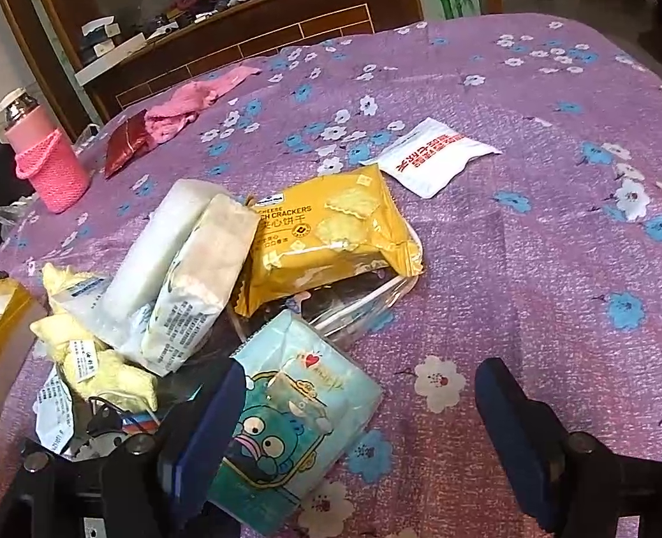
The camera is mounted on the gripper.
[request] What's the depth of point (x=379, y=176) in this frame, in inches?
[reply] The camera is 7.3 inches from point (x=379, y=176).
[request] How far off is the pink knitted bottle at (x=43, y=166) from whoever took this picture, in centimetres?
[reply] Maybe 40.2 centimetres.
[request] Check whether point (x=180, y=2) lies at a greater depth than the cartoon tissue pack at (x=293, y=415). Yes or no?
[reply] yes
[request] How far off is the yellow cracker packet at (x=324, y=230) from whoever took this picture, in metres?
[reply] About 0.164 metres from the camera.
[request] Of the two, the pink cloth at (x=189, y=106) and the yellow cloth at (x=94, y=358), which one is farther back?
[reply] The pink cloth sits farther back.
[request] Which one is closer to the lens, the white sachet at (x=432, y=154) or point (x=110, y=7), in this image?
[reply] The white sachet at (x=432, y=154) is nearer.
